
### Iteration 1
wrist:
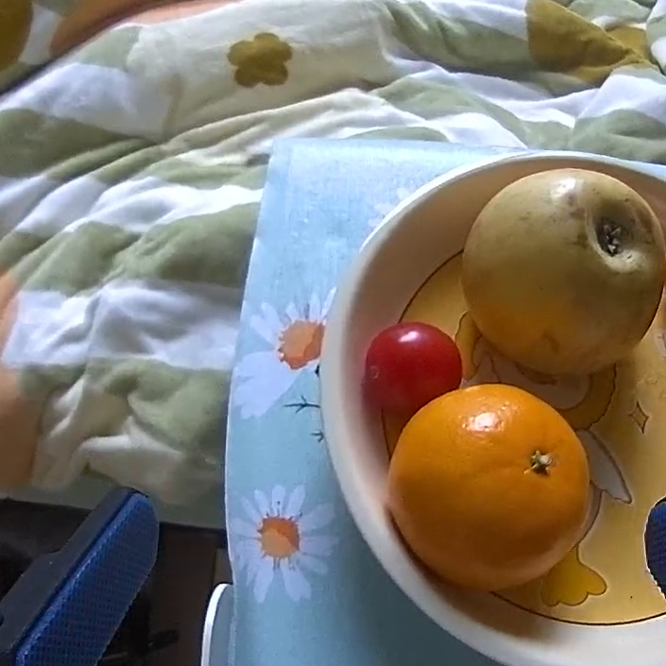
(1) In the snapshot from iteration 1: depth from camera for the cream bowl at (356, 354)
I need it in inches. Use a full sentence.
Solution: Seen from the camera, the cream bowl at (356, 354) lies at a depth of 7.3 inches.
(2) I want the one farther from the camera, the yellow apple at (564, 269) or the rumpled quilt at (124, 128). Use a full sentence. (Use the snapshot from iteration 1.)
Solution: Given the yellow apple at (564, 269) and the rumpled quilt at (124, 128), the farther one from the lens is the rumpled quilt.

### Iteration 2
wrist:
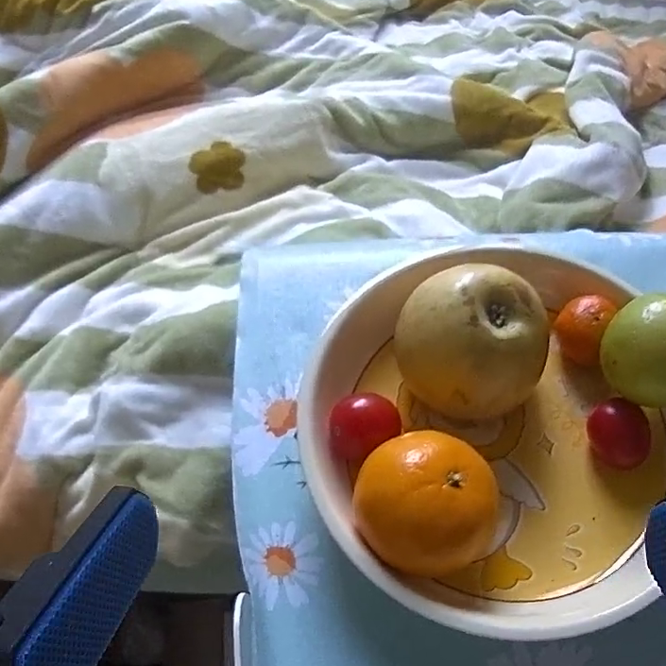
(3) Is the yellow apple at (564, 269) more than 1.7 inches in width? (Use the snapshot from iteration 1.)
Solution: yes
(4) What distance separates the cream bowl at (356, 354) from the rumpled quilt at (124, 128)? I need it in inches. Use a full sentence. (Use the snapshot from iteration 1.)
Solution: The cream bowl at (356, 354) and the rumpled quilt at (124, 128) sit about 18.7 inches from each other.
